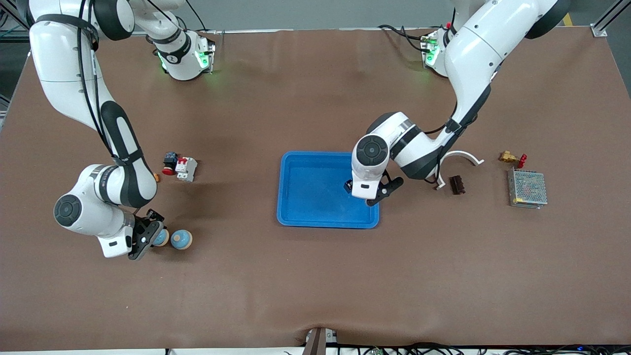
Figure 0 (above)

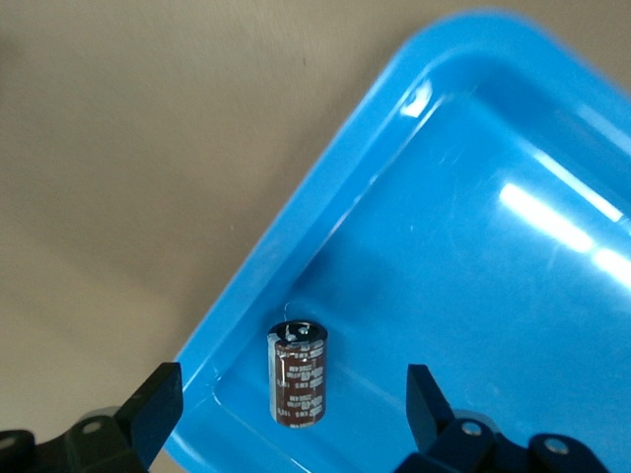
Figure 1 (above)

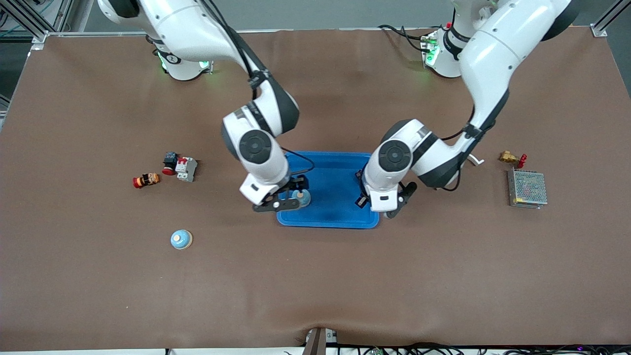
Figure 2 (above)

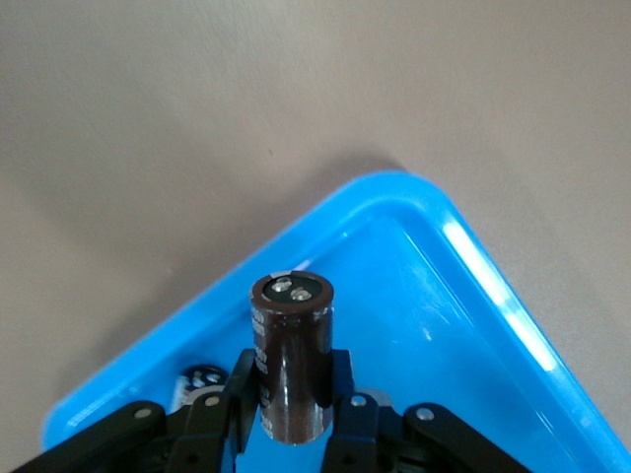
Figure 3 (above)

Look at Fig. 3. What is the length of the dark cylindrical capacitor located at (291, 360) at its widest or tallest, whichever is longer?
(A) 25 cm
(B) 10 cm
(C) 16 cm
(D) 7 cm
D

